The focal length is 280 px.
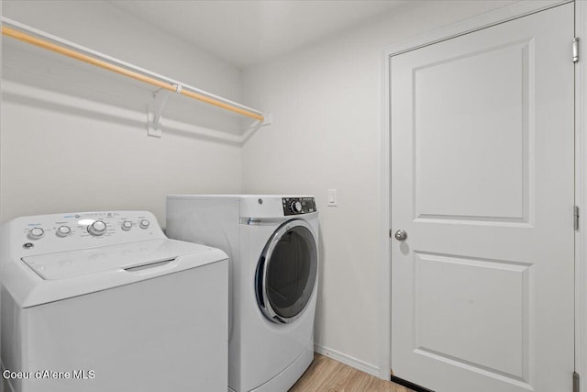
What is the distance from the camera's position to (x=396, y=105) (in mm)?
1692

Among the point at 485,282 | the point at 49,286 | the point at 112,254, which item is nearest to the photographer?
the point at 49,286

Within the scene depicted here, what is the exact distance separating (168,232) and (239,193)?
2.84ft

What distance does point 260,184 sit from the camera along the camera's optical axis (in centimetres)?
239

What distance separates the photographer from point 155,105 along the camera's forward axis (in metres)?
1.88

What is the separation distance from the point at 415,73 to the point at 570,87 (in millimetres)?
688

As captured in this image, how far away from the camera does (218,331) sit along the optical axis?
122 centimetres

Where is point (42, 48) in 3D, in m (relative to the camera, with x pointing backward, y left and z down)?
(-1.25, 1.12, -0.66)

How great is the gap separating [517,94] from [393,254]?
3.39ft

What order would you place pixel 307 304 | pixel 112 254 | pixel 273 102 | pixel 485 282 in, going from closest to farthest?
pixel 112 254 → pixel 485 282 → pixel 307 304 → pixel 273 102

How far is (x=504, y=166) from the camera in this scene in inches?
54.6

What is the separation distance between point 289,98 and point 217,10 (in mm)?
743

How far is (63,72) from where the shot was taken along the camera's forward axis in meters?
1.51

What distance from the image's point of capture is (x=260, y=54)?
89.2 inches

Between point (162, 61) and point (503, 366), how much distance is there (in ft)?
8.85

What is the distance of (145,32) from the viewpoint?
1.85 metres

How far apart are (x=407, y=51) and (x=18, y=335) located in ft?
6.83

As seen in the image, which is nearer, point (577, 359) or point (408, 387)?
point (577, 359)

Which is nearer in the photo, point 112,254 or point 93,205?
point 112,254

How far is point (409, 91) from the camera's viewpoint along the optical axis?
165cm

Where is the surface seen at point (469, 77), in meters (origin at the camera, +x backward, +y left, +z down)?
(-1.47, -0.92, -0.62)

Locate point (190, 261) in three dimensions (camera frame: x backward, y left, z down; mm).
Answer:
(-1124, 413, 261)

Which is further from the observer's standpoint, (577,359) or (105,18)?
(105,18)
